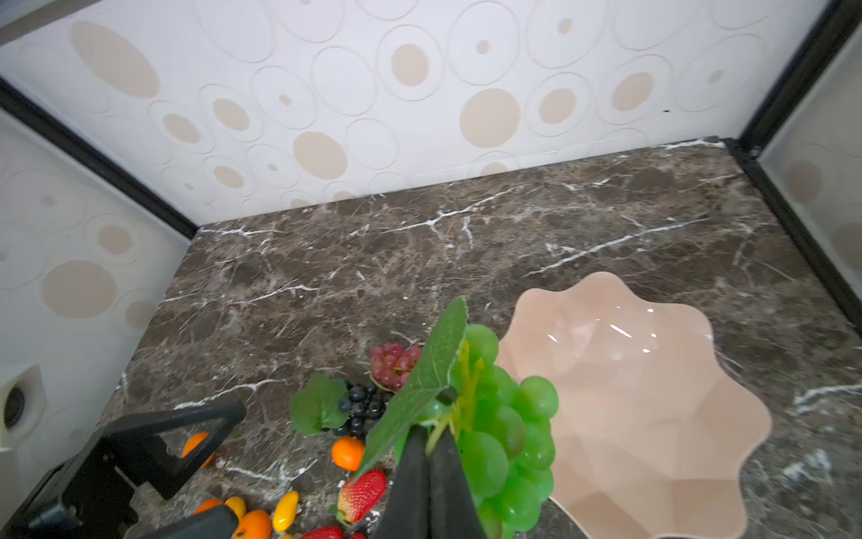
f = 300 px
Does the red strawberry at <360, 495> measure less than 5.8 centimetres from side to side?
yes
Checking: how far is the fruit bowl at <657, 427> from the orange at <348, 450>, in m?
roughly 0.352 metres
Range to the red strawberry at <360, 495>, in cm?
roughly 35.3 centimetres
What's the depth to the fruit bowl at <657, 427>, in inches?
roughly 12.8 inches
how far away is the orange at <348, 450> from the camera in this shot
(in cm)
roughly 37.3 centimetres
